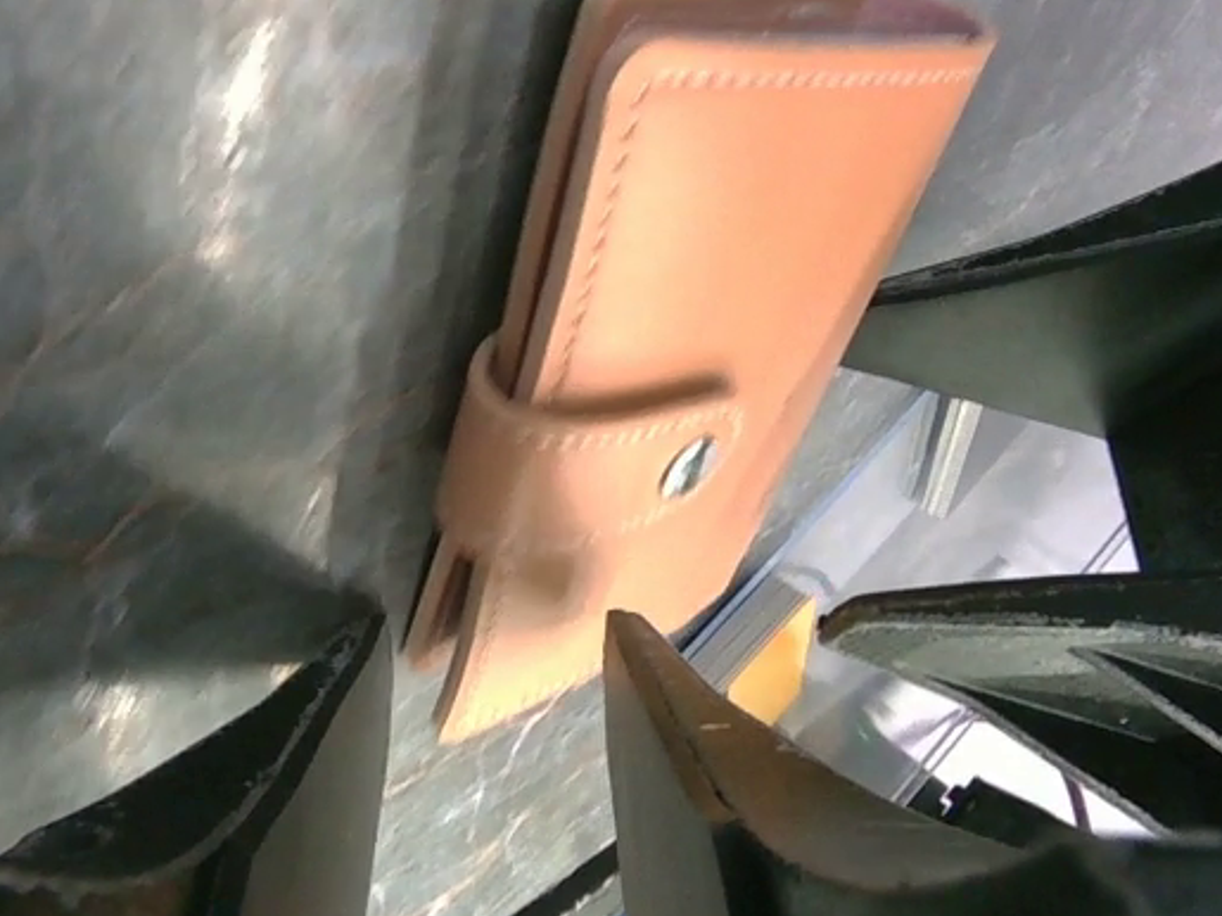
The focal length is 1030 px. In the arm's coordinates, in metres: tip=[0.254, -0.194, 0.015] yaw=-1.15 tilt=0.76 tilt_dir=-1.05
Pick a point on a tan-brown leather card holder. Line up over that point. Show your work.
Tan-brown leather card holder: at (765, 86)
Where the gripper would land: (491, 631)
Error right in the image ≈ 0.031 m
Error up in the image ≈ 0.075 m
Image right, in the arm's axes = (cos(yaw), sin(yaw)) = (cos(-1.15), sin(-1.15)) = (0.408, -0.913)
Image up, in the arm's axes = (-sin(yaw), cos(yaw)) = (0.913, 0.408)
Move = error right * image right + error up * image up = 0.031 * (0.408, -0.913) + 0.075 * (0.913, 0.408) = (0.081, 0.002) m
Target = tip + move = (0.254, -0.194) + (0.081, 0.002) = (0.335, -0.192) m
Distance to move = sqrt(0.081^2 + 0.002^2) = 0.081 m
Lined up before moving (within 0.02 m)? 0.081 >= 0.02, so no
